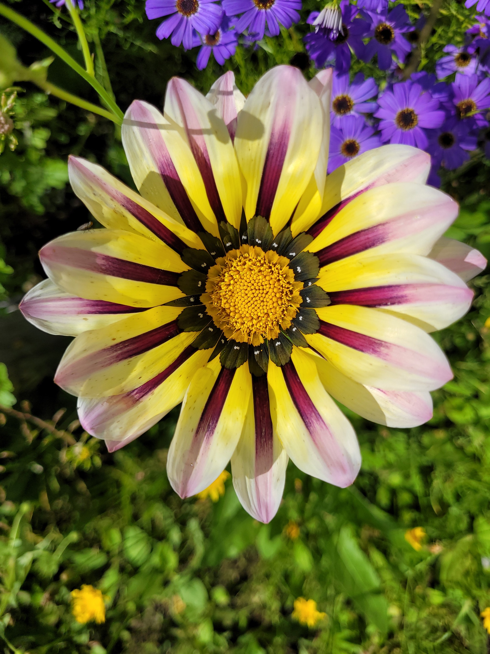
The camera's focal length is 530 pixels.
Not the length, the width: how wide is the striped petal at 277,143? Answer: about 0.015 m
What's the actual width across the yellow pollen disc? Answer: about 0.021 m
What is the depth value of the yellow pollen disc? Answer: about 0.117 m
I'm about to grab the yellow petal at 114,267. How wide is it? Answer: about 0.013 m
Judging from the image, how far is the striped petal at 277,143 from the yellow petal at 114,267? Answer: about 0.036 m
